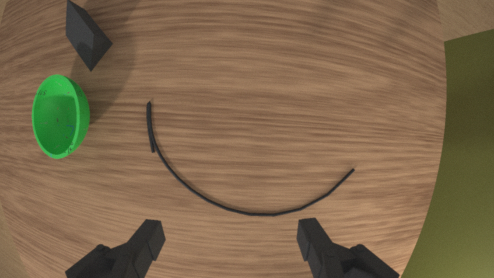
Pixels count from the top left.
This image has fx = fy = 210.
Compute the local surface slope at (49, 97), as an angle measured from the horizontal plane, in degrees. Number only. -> 67
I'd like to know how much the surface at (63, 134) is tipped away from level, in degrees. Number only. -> 49
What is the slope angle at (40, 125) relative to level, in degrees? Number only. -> 78
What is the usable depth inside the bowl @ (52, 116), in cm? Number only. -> 4.2
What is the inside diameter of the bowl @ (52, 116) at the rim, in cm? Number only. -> 8.4
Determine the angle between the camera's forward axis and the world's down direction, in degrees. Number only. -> 8
